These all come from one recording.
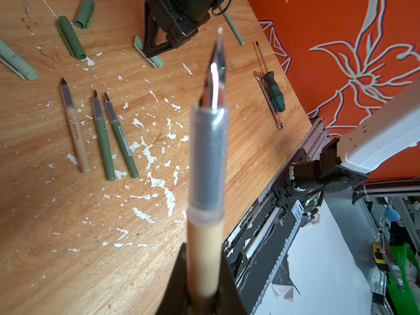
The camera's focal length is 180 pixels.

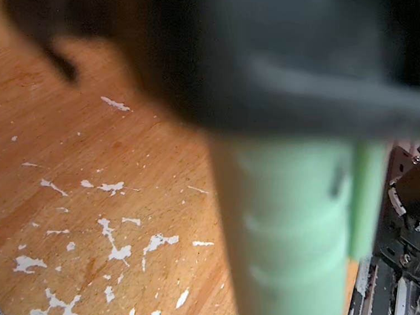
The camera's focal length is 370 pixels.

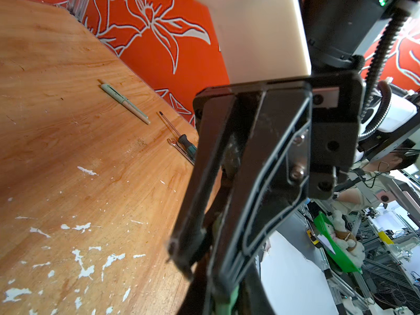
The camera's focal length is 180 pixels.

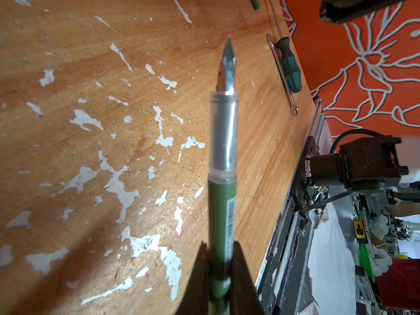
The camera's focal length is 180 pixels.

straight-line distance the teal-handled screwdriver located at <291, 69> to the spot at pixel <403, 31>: 13 inches
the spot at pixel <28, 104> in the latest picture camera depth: 4 inches
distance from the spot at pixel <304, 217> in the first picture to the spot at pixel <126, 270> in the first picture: 17 inches
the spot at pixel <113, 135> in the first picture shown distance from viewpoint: 10 inches
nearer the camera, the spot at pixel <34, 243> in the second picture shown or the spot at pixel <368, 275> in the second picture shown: the spot at pixel <34, 243> in the second picture shown
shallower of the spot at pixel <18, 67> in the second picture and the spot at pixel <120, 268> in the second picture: the spot at pixel <120, 268> in the second picture
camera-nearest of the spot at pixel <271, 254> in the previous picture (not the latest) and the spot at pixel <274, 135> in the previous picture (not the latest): the spot at pixel <274, 135> in the previous picture (not the latest)
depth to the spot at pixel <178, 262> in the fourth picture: 6 inches
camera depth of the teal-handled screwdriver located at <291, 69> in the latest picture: 14 inches
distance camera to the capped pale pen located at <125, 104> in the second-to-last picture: 18 inches
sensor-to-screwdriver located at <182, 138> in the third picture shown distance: 21 inches
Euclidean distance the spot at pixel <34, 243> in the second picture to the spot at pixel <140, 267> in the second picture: 3 inches
